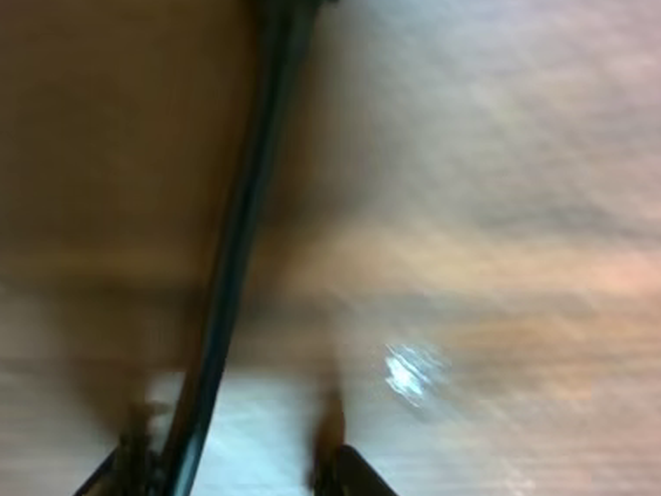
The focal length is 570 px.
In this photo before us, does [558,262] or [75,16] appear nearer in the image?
[75,16]

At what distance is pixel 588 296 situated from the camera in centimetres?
9.4

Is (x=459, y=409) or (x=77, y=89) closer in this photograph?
(x=77, y=89)

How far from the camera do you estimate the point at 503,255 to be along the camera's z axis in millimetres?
89

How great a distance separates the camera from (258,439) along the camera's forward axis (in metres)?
0.093

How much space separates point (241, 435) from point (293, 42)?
0.202 ft

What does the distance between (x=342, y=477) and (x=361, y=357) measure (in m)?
0.018

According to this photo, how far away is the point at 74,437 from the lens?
0.087 metres

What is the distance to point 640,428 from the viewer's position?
10.5 cm

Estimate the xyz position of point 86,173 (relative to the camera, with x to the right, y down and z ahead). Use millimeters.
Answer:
(-33, -10, 74)

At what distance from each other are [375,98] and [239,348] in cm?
4.2

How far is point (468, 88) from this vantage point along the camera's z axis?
0.079 m

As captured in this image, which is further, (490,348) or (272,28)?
(490,348)

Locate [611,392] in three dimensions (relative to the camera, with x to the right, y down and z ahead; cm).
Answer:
(4.7, 2.4, 10.1)

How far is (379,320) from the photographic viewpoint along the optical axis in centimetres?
8.9

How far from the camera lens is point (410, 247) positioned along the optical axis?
86 mm

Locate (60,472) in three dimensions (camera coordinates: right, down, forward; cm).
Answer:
(-4.6, 3.8, 8.9)

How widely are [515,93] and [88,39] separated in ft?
0.185

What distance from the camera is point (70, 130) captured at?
71 millimetres
